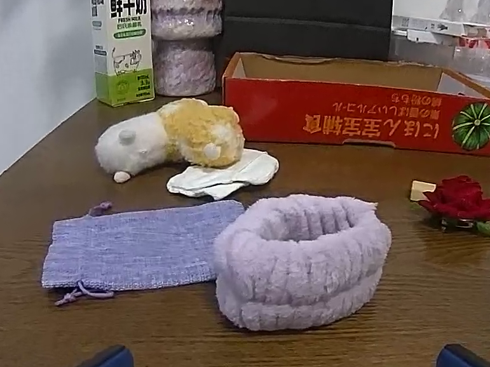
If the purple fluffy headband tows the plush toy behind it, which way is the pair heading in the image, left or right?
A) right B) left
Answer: A) right
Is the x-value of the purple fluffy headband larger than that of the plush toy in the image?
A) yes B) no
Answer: A) yes
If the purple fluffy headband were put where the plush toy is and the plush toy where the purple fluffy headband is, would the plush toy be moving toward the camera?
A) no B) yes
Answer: B) yes
